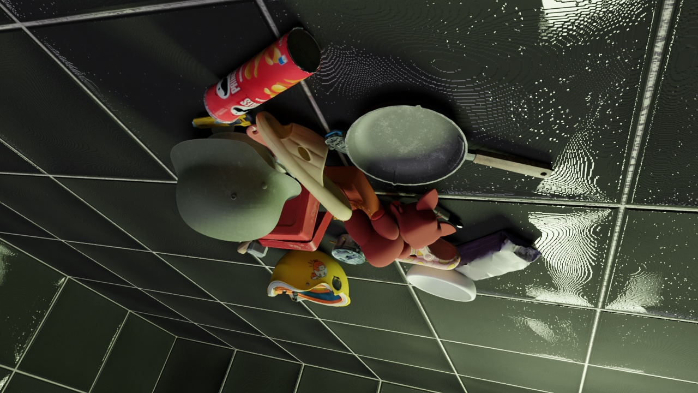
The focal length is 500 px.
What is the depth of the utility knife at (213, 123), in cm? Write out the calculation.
Edges: (191, 123), (254, 119)
True span parallel to the image plane ~ 11.9 cm
Span in pixels = sqrt((254 - 191)**2 + (123 - 119)**2) = 63 px
Depth = focal length * true span / span in pixels = 500 * 11.9 / 63 = 94.4 cm
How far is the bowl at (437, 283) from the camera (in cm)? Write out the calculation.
Edges: (406, 274), (476, 291)
True span parallel to the image plane ~ 18.2 cm
Span in pixels = sqrt((476 - 406)**2 + (291 - 274)**2) = 72 px
Depth = focal length * true span / span in pixels = 500 * 18.2 / 72 = 126.4 cm
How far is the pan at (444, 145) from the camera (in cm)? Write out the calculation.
Edges: (355, 165), (550, 165)
True span parallel to the image plane ~ 32.9 cm
Span in pixels = 550 - 355 = 195 px
Depth = focal length * true span / span in pixels = 500 * 32.9 / 195 = 84.4 cm
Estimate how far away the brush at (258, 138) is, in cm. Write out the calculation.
Edges: (254, 124), (293, 177)
True span parallel to the image plane ~ 12.8 cm
Span in pixels = sqrt((293 - 254)**2 + (177 - 124)**2) = 66 px
Depth = focal length * true span / span in pixels = 500 * 12.8 / 66 = 97.0 cm
